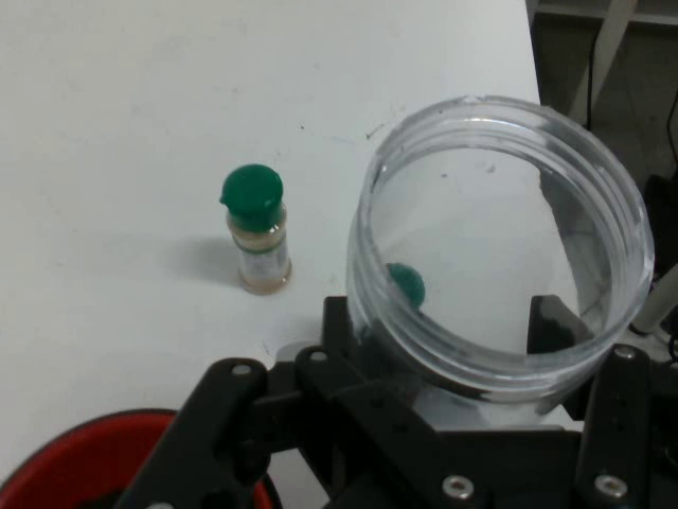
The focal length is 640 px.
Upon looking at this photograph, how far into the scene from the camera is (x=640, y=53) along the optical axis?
4.627 ft

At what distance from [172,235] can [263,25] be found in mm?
249

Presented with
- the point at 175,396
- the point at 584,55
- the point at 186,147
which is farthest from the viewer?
the point at 584,55

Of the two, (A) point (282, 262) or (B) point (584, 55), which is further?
(B) point (584, 55)

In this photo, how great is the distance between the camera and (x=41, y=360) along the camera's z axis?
1.396ft

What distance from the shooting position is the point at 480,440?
4.60 inches

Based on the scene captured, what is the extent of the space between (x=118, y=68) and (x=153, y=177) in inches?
5.32

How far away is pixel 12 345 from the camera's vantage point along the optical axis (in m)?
0.431

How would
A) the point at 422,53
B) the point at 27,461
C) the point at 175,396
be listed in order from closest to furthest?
1. the point at 27,461
2. the point at 175,396
3. the point at 422,53

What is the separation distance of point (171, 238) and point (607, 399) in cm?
40.1

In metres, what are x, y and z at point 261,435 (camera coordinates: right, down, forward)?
(-0.017, 0.038, 0.135)

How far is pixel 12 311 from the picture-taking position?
1.460 feet

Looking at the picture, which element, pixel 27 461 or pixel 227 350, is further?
pixel 227 350

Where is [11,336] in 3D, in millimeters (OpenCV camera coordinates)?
(-221, 56, 435)

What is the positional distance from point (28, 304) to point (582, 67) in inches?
49.96

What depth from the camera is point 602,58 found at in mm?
1177

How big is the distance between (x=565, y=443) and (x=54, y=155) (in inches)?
19.74

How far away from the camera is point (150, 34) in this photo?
0.606 m

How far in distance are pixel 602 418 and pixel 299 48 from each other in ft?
1.763

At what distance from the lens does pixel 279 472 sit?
1.274ft

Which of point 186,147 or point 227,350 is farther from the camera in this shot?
point 186,147

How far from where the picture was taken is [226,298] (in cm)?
45.3

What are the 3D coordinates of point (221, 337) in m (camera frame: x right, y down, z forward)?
(-0.080, 0.057, 0.436)
